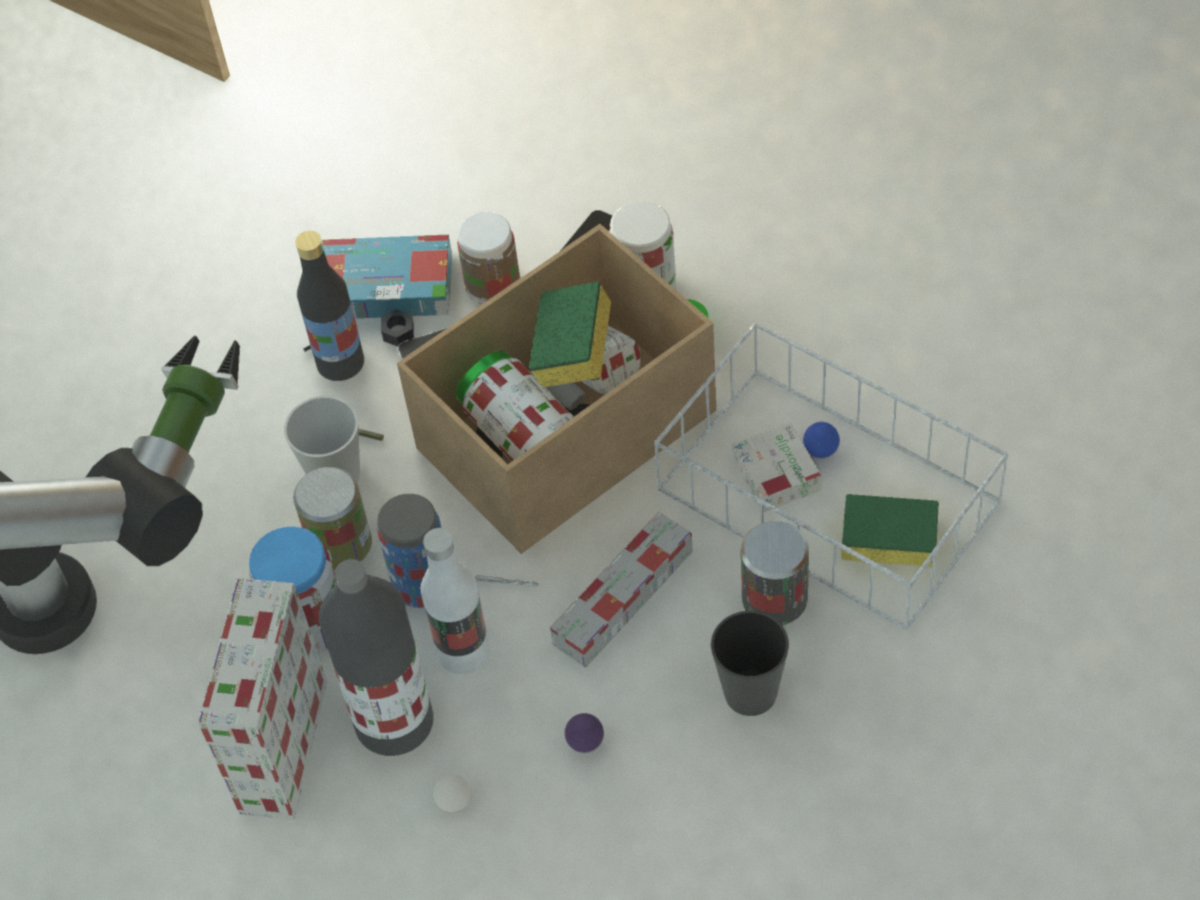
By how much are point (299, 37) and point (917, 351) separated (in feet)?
3.228

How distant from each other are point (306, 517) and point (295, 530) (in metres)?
0.054

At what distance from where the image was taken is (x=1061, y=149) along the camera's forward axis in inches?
113.02

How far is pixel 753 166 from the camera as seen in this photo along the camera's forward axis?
288.8cm

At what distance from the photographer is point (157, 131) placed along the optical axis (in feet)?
9.811

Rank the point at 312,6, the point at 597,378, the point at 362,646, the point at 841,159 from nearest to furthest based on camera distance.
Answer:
the point at 362,646 < the point at 597,378 < the point at 841,159 < the point at 312,6

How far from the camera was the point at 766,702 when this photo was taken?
7.924ft

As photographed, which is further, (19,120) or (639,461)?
(19,120)

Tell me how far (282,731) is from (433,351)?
485 millimetres

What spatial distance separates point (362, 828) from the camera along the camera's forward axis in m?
2.392

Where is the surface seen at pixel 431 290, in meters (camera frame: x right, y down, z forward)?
(-0.207, -0.196, 2.757)

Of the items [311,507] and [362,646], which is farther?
[311,507]

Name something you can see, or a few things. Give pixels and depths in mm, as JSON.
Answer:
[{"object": "cup", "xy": [324, 435], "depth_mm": 2642}, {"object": "can", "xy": [334, 513], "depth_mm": 2492}]

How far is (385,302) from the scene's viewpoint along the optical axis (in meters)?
2.760

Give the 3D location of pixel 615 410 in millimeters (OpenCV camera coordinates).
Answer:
(17, -44, 2511)

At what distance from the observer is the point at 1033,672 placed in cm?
244.7

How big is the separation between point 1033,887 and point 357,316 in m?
1.079

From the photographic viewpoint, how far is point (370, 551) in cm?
259.1
